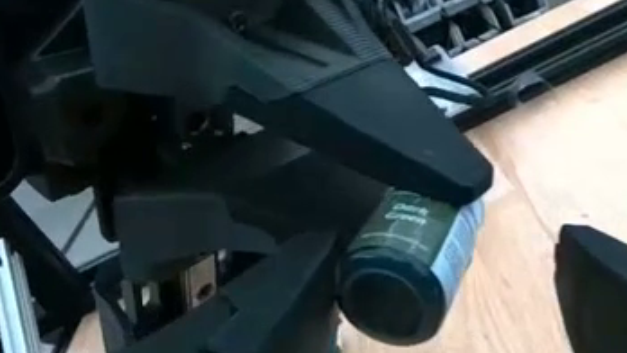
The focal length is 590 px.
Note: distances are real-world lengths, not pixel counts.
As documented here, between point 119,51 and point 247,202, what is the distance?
0.038m

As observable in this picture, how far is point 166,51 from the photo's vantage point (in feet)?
0.374

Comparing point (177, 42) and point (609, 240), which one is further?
point (177, 42)

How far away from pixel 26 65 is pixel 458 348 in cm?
26.6

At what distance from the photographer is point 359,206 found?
4.52 inches

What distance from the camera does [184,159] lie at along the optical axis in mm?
137

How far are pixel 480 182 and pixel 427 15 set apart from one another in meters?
1.988

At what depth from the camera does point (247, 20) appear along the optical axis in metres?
0.121

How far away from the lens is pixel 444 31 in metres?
2.042

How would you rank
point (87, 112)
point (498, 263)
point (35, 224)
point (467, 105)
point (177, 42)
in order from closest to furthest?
point (177, 42), point (87, 112), point (498, 263), point (467, 105), point (35, 224)

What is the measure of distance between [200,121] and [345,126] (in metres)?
0.052

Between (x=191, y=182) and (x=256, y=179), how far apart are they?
1.7 cm

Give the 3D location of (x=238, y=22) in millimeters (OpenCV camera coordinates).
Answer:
(-15, -31, 119)

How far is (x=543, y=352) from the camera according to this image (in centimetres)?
29.1

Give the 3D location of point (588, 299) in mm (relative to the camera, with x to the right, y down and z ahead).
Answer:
(43, 19, 87)

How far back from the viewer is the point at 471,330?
1.070ft

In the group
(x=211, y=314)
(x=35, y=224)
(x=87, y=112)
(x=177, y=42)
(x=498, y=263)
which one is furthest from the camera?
(x=35, y=224)

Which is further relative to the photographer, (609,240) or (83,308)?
(83,308)

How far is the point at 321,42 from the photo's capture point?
11.5 cm

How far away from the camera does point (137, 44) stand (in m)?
0.115

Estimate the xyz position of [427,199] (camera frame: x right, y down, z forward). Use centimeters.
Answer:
(2.0, 0.4, 9.8)

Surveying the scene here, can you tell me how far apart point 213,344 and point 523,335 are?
278mm

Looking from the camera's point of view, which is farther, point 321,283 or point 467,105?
point 467,105
